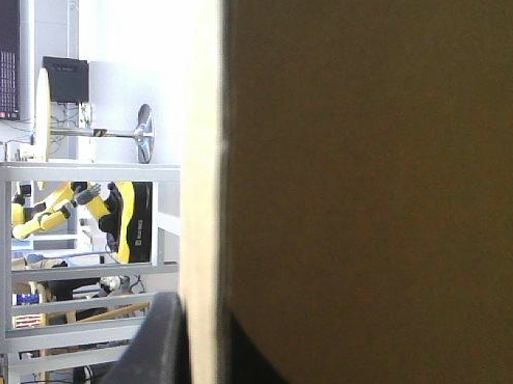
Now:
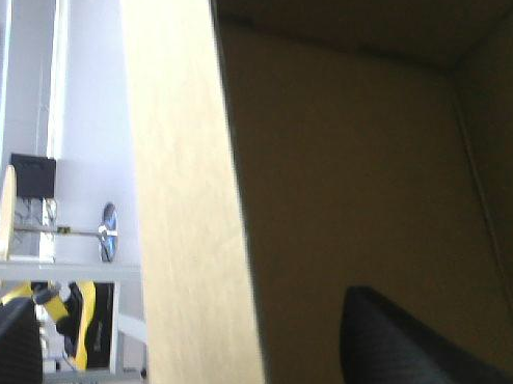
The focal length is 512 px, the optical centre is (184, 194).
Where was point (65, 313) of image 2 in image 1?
[106, 212]
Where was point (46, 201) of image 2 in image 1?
[81, 105]
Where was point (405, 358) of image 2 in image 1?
on the gripper
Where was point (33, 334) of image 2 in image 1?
on the gripper
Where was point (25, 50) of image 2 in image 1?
out of view
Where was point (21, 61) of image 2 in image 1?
out of view
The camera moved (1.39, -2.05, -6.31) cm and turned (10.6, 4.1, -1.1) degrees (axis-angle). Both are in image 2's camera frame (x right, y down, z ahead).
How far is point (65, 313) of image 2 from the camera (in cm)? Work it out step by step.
Same point in image 1: (106, 212)
Lens distortion: small
With the camera's turn undone = (106, 212) rotated by (-10.6, -4.1, 1.1) degrees = (64, 308)
Disparity in y = 308 − 313 = -5 px, too small to triangulate
Estimated depth ≈ 262.5 cm
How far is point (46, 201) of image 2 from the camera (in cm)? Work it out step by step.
Same point in image 1: (81, 105)
Lens distortion: small
With the camera's turn undone = (81, 105) rotated by (-10.6, -4.1, 1.1) degrees = (45, 198)
Disparity in y = 198 − 201 = -3 px, too small to triangulate
Estimated depth ≈ 407.9 cm
